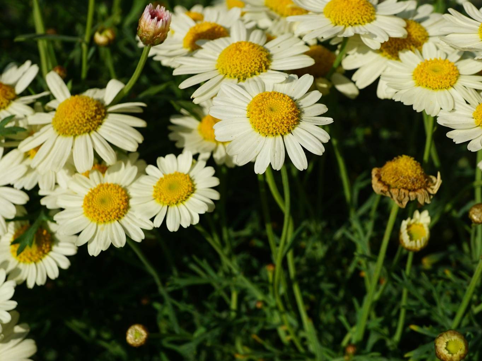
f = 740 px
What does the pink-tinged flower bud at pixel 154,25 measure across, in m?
0.008 meters
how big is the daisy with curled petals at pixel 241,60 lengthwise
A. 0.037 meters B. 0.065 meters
A
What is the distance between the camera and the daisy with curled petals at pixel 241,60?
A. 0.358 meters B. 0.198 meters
B
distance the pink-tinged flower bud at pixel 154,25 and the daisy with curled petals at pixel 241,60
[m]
0.025 meters
